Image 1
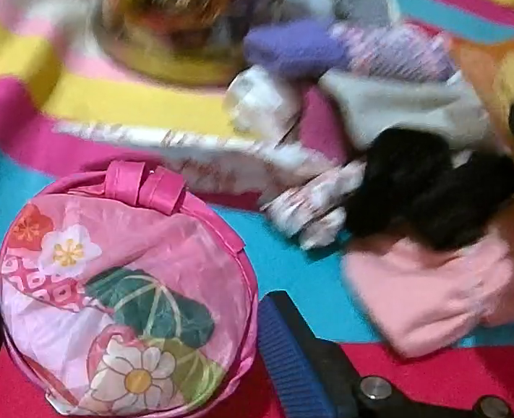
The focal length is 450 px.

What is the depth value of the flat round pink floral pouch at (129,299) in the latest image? About 0.099 meters.
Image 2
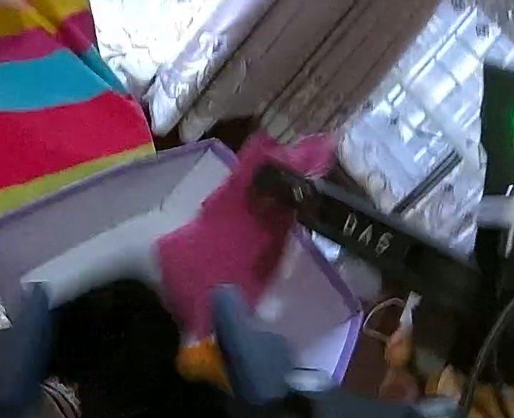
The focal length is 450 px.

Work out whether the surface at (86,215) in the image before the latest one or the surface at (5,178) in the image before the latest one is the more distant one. The surface at (5,178) in the image before the latest one.
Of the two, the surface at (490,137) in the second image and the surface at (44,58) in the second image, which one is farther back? The surface at (44,58) in the second image.
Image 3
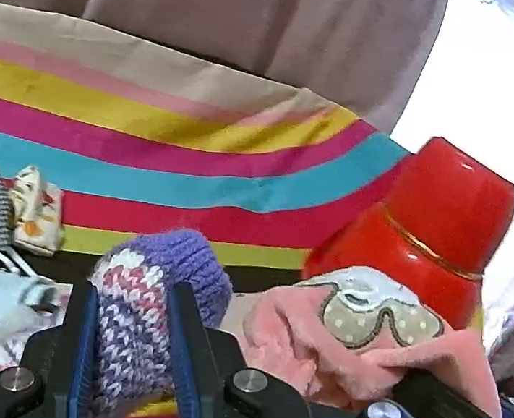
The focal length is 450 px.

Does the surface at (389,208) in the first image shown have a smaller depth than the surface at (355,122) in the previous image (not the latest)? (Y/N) Y.
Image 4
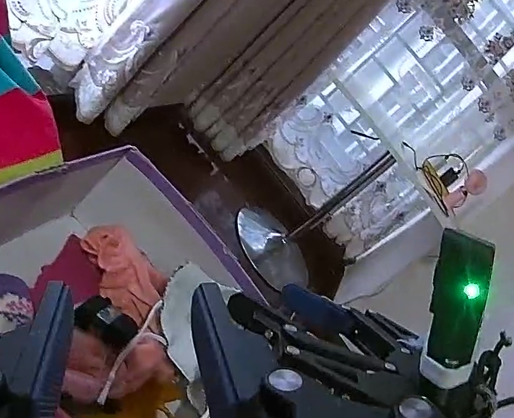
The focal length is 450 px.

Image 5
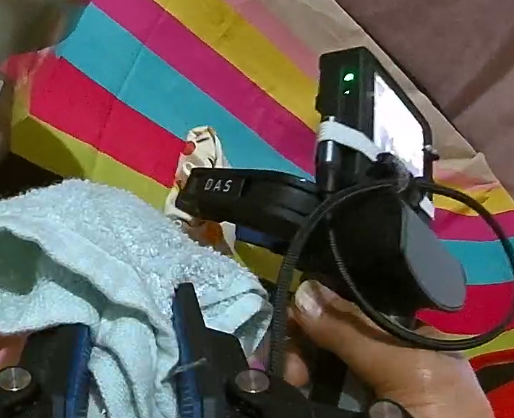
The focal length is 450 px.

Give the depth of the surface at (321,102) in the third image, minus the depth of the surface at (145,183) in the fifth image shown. 0.397 meters.
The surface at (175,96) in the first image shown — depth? About 0.261 meters.
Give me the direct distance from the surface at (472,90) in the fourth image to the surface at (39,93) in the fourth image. About 1.750 meters.
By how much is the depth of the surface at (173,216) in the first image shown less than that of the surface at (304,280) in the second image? 0.346 meters.
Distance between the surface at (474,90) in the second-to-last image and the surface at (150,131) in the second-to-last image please About 1.349 meters.
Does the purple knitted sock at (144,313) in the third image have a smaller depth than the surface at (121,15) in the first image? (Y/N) Y.
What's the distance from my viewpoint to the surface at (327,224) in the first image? About 0.203 meters.
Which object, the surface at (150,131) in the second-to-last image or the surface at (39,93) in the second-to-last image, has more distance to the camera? The surface at (150,131) in the second-to-last image.
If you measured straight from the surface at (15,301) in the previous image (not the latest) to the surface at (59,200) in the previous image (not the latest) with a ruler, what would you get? About 0.122 meters.
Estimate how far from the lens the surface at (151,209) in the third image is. About 0.498 meters.
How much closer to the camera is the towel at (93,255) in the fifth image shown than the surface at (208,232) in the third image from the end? 0.406 meters.
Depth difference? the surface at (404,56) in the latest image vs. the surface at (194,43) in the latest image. About 0.094 meters.
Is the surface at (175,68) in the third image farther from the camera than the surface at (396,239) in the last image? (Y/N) Y.
